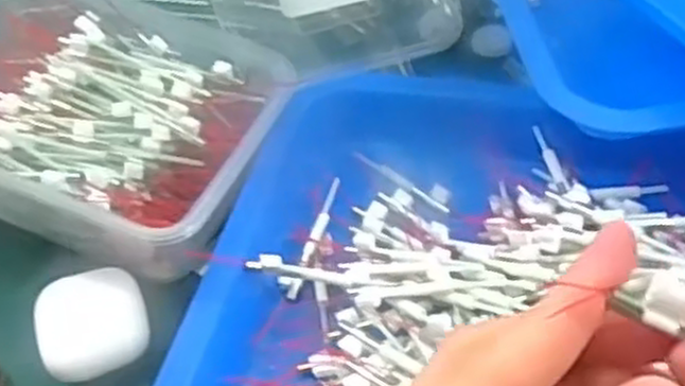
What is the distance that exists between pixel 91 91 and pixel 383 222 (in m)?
0.151

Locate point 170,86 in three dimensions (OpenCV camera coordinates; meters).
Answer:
(-0.080, -0.049, 0.392)

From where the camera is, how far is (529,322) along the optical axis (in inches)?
6.37

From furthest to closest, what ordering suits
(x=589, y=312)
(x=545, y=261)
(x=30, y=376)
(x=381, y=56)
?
(x=381, y=56), (x=30, y=376), (x=545, y=261), (x=589, y=312)

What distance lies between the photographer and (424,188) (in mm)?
401

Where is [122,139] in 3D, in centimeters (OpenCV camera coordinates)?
(-10.0, -2.4, 38.4)

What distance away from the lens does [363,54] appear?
45.9 cm

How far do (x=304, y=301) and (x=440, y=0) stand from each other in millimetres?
216

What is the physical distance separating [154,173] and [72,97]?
55 mm

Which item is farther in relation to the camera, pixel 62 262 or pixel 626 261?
pixel 62 262

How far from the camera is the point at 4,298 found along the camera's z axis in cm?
38.9

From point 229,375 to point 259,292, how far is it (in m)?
0.042

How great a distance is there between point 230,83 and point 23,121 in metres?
0.093

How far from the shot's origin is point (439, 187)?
39.6 cm

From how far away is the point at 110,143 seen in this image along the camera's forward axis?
1.247ft

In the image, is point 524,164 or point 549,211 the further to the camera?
point 524,164

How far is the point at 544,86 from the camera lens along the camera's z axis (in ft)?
1.136

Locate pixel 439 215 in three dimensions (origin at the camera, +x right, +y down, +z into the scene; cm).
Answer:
(4.5, 1.1, 38.6)

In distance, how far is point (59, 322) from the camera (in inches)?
13.69

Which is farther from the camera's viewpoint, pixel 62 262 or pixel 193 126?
pixel 62 262

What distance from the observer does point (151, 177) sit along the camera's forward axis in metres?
0.387

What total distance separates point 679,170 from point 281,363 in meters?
0.192

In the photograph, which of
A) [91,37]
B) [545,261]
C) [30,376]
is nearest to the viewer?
[545,261]
